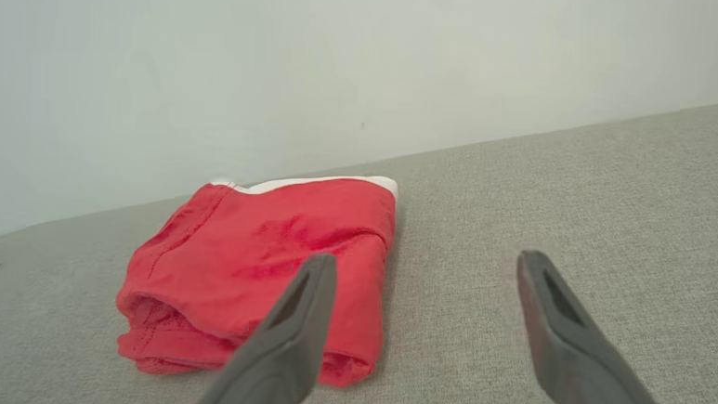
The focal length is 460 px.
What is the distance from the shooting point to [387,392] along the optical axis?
218 millimetres

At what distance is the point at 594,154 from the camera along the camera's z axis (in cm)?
36.2

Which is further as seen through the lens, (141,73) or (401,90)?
(141,73)

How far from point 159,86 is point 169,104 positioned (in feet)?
0.08

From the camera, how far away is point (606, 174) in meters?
0.33

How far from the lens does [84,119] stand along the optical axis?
748 millimetres

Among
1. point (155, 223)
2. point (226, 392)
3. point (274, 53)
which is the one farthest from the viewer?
point (274, 53)

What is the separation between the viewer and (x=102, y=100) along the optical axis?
726 mm

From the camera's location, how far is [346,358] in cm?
21.9

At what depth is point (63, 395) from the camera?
29.3cm

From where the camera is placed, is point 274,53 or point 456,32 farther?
point 274,53

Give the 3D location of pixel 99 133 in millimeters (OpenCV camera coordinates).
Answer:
(-374, -97, 753)

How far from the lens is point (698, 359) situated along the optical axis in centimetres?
17.6

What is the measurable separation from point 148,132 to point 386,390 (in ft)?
2.07

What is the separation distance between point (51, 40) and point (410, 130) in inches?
19.49

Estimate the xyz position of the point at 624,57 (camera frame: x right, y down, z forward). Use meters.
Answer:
(0.327, -0.182, 0.534)

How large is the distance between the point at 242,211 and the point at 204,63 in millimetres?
410

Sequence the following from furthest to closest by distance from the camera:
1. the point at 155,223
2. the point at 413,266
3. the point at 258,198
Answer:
the point at 155,223, the point at 258,198, the point at 413,266

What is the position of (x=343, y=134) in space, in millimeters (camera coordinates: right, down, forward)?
(-19, -94, 665)

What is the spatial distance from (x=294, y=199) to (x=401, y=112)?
13.67 inches

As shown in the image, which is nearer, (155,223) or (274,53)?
(155,223)

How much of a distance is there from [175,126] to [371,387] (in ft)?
1.95

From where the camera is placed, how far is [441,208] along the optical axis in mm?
346
